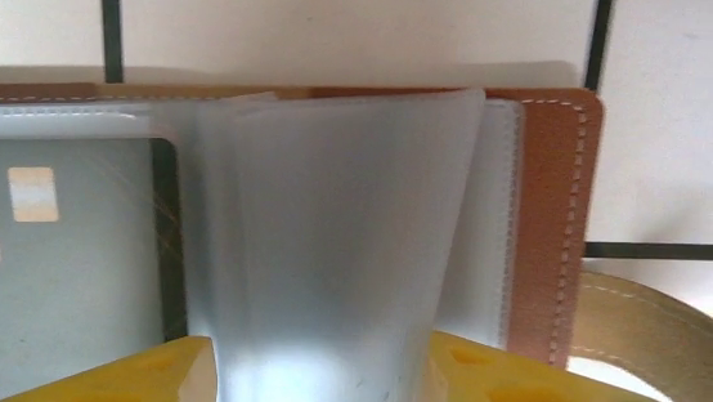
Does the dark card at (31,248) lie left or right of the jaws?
Left.
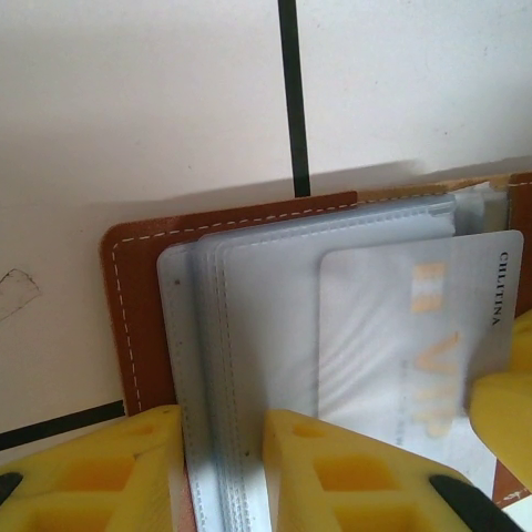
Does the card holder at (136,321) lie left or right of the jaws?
Left.
